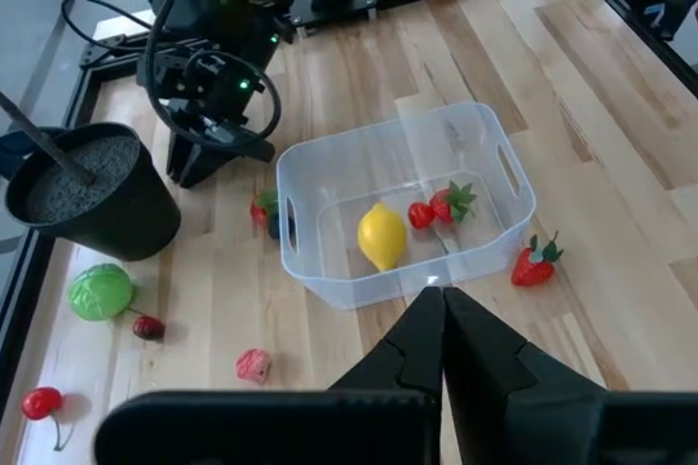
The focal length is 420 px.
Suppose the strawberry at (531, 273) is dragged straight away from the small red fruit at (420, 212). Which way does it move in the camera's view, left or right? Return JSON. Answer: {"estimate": "right"}
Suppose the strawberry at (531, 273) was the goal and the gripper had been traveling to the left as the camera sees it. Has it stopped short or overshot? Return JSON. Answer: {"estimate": "overshot"}
